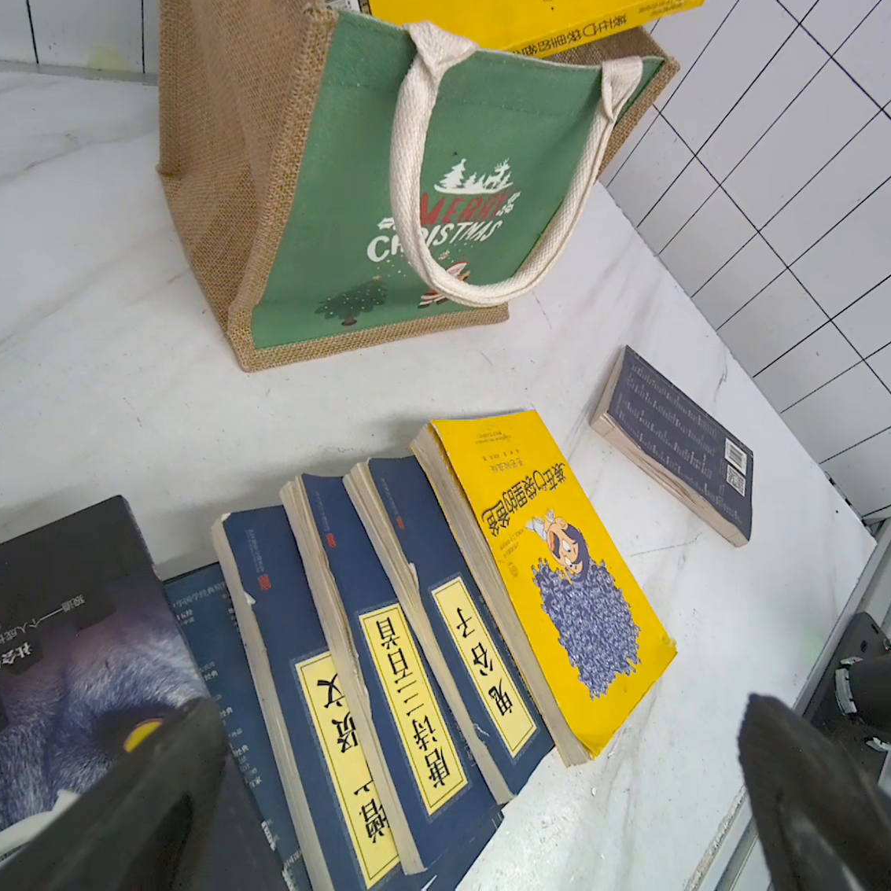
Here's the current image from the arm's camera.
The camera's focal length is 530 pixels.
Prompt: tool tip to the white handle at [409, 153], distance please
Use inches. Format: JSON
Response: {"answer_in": 8.6}

